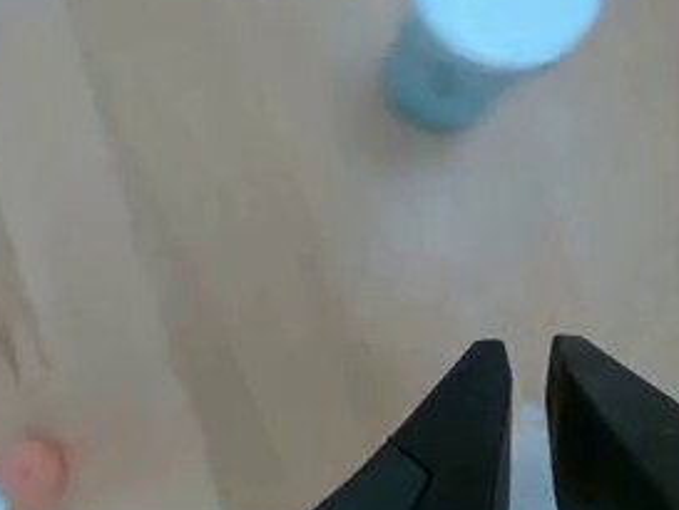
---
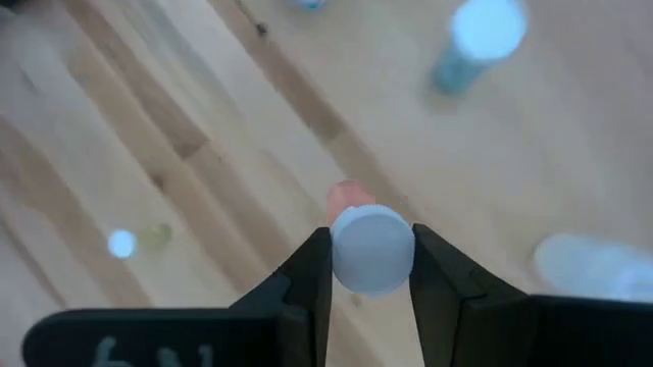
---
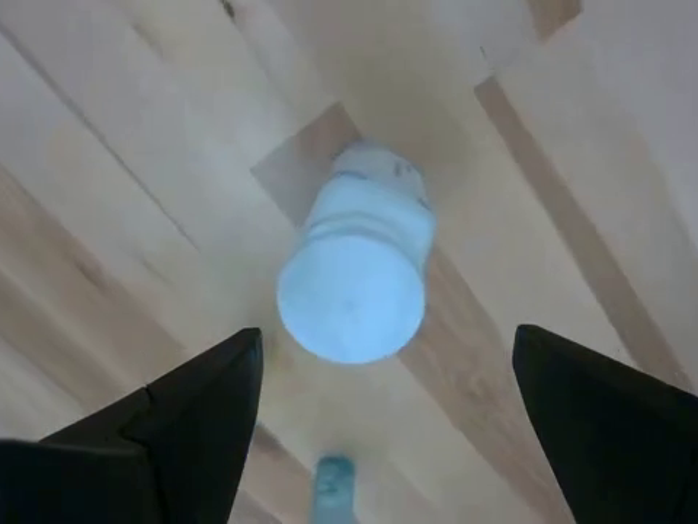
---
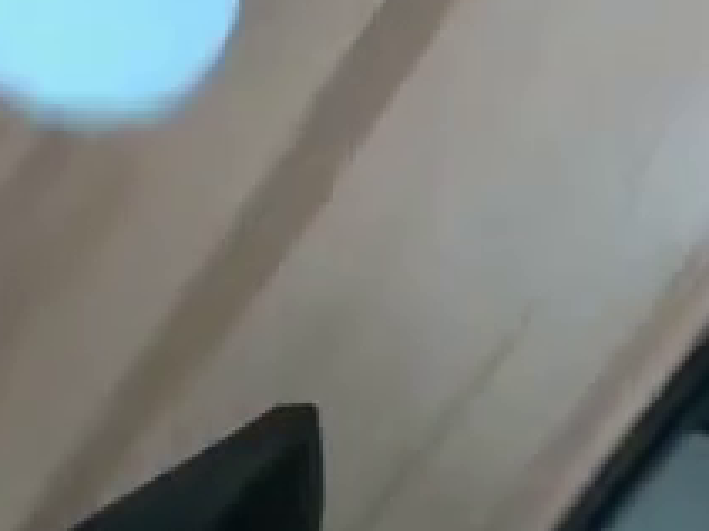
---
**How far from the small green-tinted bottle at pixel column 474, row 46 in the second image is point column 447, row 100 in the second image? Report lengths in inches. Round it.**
8 inches

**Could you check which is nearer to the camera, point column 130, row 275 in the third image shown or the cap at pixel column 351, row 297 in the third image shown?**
the cap at pixel column 351, row 297 in the third image shown

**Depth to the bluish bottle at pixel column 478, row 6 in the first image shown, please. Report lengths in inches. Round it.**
4 inches

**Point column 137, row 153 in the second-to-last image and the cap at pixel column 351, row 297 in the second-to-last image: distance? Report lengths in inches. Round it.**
5 inches

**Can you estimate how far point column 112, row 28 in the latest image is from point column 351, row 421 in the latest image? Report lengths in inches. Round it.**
7 inches

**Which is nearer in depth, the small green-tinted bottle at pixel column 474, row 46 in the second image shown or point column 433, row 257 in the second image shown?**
point column 433, row 257 in the second image shown

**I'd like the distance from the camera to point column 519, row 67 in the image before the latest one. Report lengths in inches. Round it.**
7 inches

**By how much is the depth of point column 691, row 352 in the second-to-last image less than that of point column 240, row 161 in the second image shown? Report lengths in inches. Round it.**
6 inches

